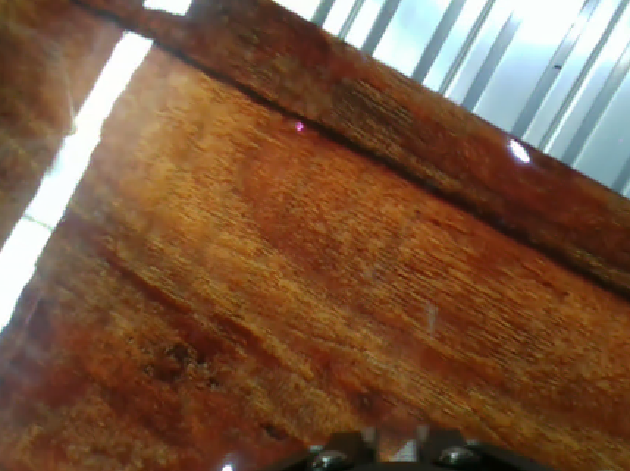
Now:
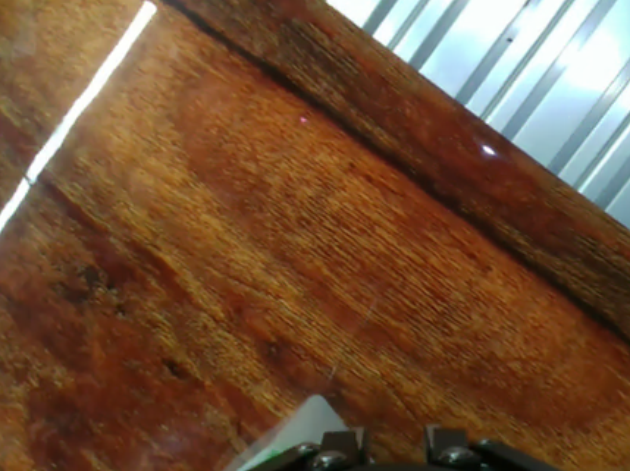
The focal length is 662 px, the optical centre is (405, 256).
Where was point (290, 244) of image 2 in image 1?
[367, 296]
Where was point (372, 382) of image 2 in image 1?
[465, 418]
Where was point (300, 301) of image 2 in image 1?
[385, 350]
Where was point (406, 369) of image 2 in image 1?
[497, 401]
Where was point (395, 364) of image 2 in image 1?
[486, 398]
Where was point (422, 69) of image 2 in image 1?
[474, 109]
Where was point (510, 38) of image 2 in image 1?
[558, 65]
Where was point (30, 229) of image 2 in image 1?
[113, 317]
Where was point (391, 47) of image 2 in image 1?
[442, 92]
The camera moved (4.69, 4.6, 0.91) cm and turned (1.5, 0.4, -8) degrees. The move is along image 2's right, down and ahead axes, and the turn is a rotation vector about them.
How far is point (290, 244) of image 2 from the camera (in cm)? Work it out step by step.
Match in image 1: (367, 296)
Lens distortion: small
Corrected for the turn = (367, 296) rotated by (-1.5, -0.4, 8) degrees = (356, 307)
Shift in x = 356 - 290 = 66 px
Pixels from centre = 356 - 405 = -49 px
Depth = (focal length · move right - pixels from centre · move ahead) / shift = (662 · 4.69 - (-49) · 0.91) / 66 = (3104.78 - (-44.59)) / 66 = 3149.37 / 66 = 47.7 cm
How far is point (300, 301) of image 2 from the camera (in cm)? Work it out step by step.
Match in image 1: (385, 350)
Lens distortion: small
Corrected for the turn = (385, 350) rotated by (-1.5, -0.4, 8) degrees = (366, 364)
Shift in x = 366 - 300 = 66 px
Pixels from centre = 366 - 405 = -39 px
Depth = (focal length · move right - pixels from centre · move ahead) / shift = (662 · 4.69 - (-39) · 0.91) / 66 = (3104.78 - (-35.49)) / 66 = 3140.27 / 66 = 47.6 cm
